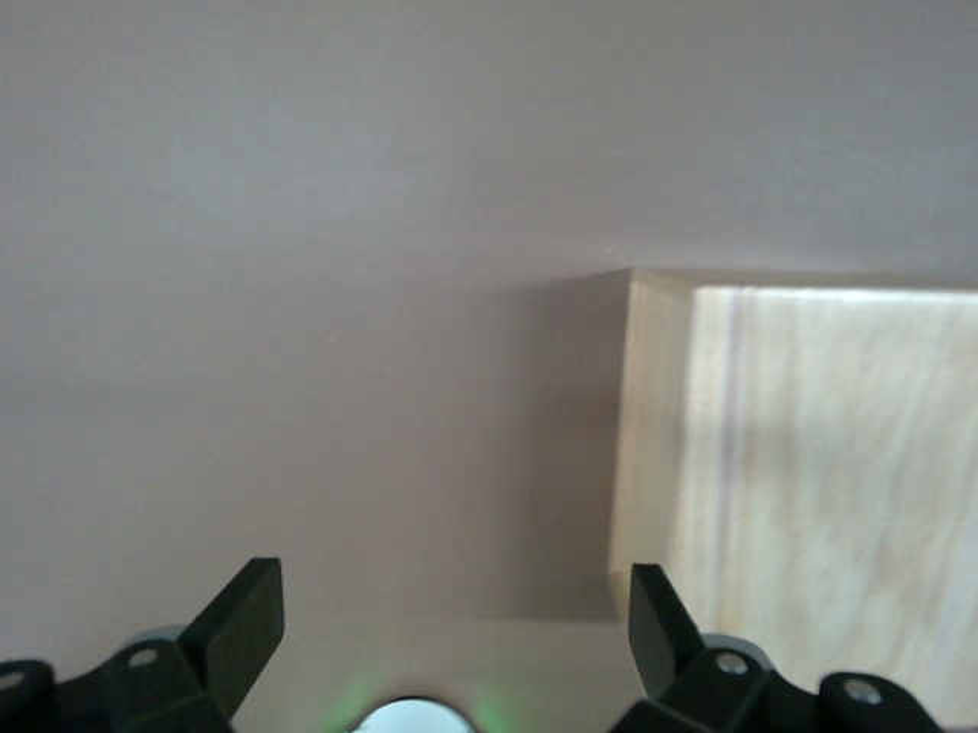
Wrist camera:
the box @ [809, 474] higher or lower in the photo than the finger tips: Higher.
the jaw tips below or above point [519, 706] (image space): Above.
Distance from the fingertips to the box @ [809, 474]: 348 millimeters.
